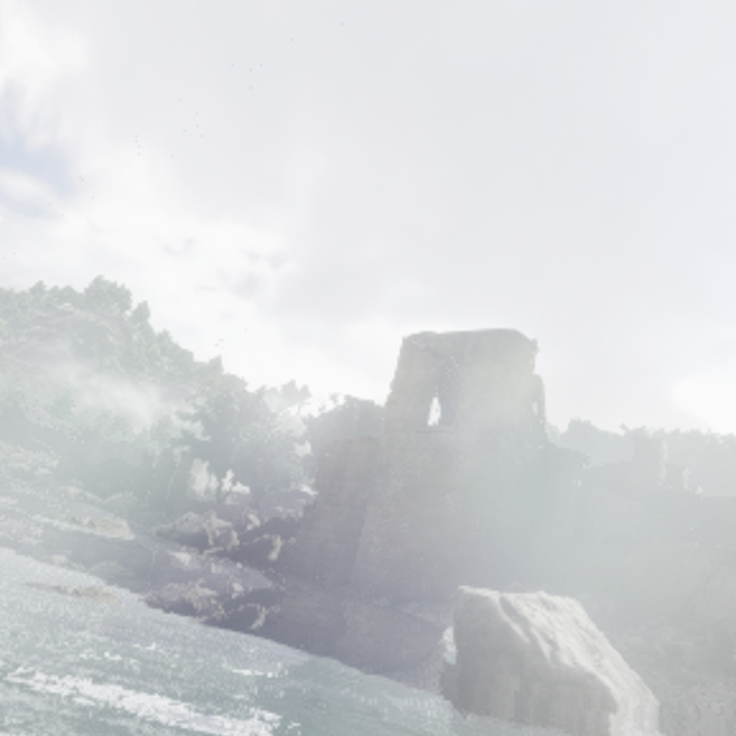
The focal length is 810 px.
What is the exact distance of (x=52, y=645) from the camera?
17787mm

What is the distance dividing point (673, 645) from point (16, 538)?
1047 inches

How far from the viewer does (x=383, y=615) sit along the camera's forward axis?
1136 inches

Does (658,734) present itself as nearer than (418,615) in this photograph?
Yes

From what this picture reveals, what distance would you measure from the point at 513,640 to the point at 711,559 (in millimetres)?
12336

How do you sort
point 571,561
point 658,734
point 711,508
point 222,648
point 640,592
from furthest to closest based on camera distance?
point 711,508, point 571,561, point 640,592, point 222,648, point 658,734

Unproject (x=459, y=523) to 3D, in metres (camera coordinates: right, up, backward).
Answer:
(3.69, -6.18, -31.43)

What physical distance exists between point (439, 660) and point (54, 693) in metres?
9.81

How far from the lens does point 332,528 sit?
3761cm

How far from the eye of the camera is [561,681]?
13849mm

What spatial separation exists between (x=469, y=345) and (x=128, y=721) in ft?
78.6

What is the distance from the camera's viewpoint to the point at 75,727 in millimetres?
11678

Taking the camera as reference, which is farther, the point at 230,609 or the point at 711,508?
the point at 711,508

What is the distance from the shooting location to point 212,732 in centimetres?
1341

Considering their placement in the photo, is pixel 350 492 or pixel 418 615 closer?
pixel 418 615

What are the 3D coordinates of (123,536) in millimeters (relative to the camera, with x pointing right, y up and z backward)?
(-10533, -7500, -36190)

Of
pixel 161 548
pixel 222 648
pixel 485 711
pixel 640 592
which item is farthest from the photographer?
pixel 161 548

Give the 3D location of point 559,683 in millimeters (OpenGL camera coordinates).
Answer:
(3372, -5557, -13835)

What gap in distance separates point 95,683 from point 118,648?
5.04 m

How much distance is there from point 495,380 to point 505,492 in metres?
4.54

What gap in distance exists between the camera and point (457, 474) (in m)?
32.4

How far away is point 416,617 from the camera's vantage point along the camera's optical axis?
28.3 meters

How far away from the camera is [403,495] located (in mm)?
33742
